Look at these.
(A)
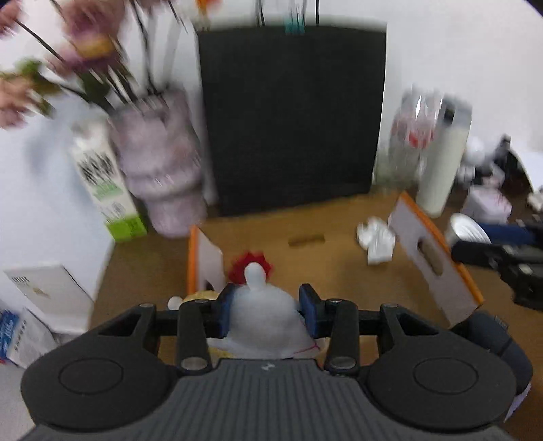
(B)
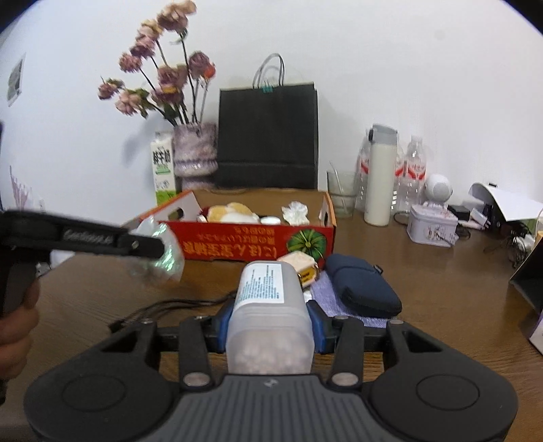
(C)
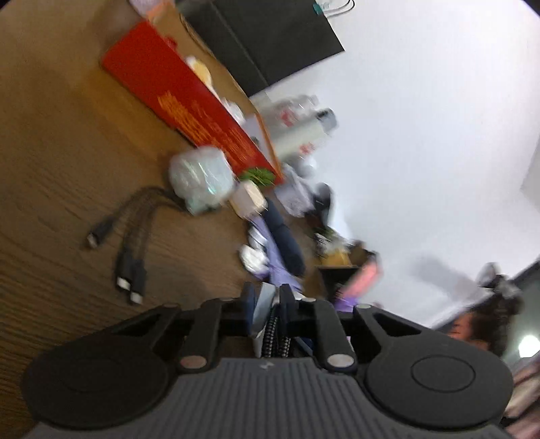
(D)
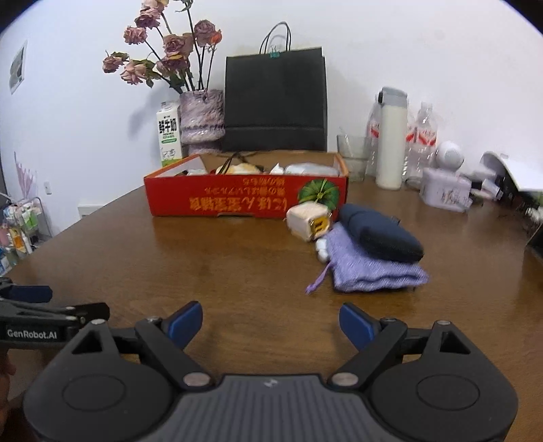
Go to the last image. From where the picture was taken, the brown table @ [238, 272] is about 26.0 cm away.
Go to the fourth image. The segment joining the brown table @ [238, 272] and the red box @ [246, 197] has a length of 14.0 cm.
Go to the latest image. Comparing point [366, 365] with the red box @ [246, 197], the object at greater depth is the red box @ [246, 197].
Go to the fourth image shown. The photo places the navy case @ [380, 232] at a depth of 21.4 cm.
